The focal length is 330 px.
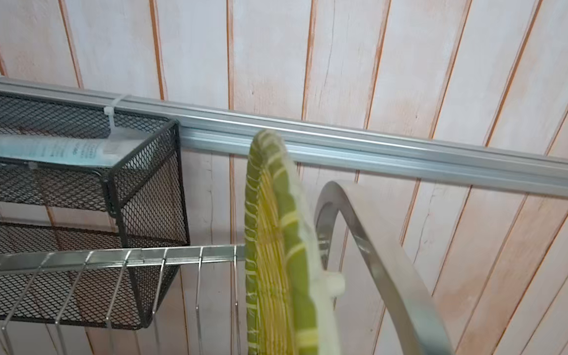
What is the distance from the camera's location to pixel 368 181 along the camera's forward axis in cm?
37.1

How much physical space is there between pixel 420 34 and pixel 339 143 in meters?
0.121

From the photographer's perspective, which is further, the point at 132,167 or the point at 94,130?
the point at 94,130

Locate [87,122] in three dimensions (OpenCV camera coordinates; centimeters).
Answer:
(-16.2, -4.1, 32.3)

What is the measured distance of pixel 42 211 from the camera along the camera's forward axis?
1.398ft

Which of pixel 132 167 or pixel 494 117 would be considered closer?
pixel 132 167

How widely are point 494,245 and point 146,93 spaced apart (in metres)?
0.437

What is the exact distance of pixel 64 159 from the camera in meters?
0.273

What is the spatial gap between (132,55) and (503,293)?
0.523 meters

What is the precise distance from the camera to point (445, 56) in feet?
1.031

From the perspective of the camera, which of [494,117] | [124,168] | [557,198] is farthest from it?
[557,198]

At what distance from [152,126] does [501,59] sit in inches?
13.03

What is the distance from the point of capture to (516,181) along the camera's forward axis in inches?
12.78

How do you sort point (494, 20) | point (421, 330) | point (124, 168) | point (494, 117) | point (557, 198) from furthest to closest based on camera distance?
point (557, 198), point (494, 117), point (494, 20), point (124, 168), point (421, 330)

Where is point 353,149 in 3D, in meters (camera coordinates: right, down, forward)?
(0.073, -0.026, 0.334)

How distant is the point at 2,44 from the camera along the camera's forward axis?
35.8cm

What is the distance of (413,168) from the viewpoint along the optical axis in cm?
33.2

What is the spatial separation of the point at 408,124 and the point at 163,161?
9.37 inches

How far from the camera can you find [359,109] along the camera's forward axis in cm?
34.4

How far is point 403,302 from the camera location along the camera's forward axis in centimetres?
10.0

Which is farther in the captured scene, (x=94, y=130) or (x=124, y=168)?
(x=94, y=130)

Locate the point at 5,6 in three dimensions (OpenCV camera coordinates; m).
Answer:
(-0.230, -0.132, 0.345)

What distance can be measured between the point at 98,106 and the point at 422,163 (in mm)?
301
